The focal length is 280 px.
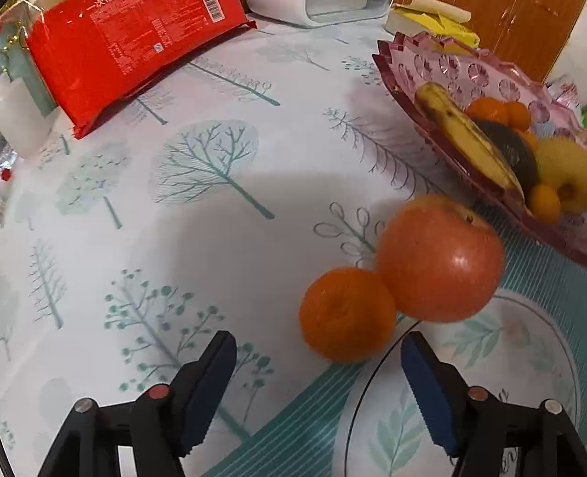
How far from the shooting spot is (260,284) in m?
0.158

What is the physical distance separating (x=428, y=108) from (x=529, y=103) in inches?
8.15

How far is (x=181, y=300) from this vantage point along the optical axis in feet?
0.501

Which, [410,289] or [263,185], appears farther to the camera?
[263,185]

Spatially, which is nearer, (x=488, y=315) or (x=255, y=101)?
(x=488, y=315)

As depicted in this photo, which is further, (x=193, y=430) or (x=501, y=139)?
(x=501, y=139)

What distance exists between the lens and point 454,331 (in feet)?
0.464

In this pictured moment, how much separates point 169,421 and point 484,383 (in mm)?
166

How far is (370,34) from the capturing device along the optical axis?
1.151 feet

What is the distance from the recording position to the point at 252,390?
0.129 metres

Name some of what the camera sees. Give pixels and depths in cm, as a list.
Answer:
- spotted yellow banana [469,140]: 13.1 cm
- tree-printed tablecloth [142,209]: 18.5 cm
- larger red apple [441,260]: 10.9 cm
- small round orange tangerine [347,315]: 11.3 cm
- dark avocado [512,150]: 14.8 cm

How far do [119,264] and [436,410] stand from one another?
0.191 meters

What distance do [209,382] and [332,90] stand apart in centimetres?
26.9

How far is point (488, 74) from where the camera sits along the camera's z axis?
0.731ft

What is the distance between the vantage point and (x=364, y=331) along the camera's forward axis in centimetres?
11.3

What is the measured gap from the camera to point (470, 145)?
0.130m

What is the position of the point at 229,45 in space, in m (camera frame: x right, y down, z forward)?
(-0.094, -0.271, 0.321)

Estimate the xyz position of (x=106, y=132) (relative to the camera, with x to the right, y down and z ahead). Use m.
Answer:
(-0.199, -0.116, 0.236)
